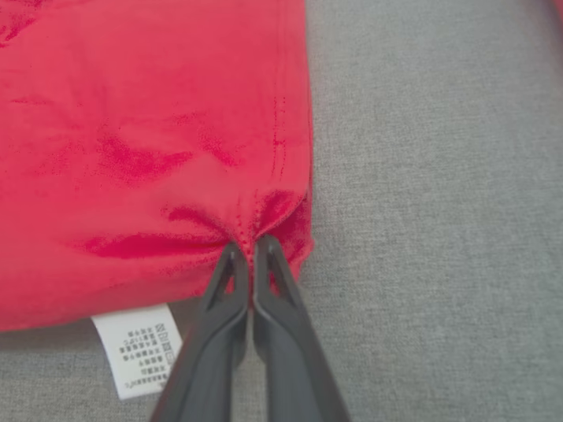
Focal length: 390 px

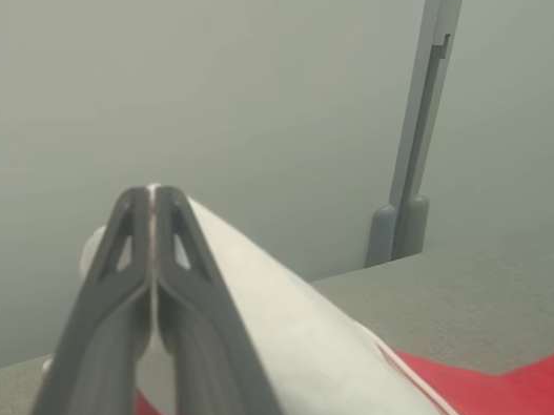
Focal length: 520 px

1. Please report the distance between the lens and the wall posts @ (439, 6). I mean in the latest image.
29.0 inches
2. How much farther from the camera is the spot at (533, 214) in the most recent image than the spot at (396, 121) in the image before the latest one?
35.3 inches
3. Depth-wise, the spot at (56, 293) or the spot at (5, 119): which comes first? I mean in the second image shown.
the spot at (5, 119)
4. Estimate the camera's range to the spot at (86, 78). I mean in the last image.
20.9 inches
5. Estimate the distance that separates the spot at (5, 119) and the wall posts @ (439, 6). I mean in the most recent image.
23.0 inches
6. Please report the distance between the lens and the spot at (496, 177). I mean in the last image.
38.3 inches
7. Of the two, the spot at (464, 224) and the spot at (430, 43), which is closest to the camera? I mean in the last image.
the spot at (430, 43)
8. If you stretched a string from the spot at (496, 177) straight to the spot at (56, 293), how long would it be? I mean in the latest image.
29.6 inches
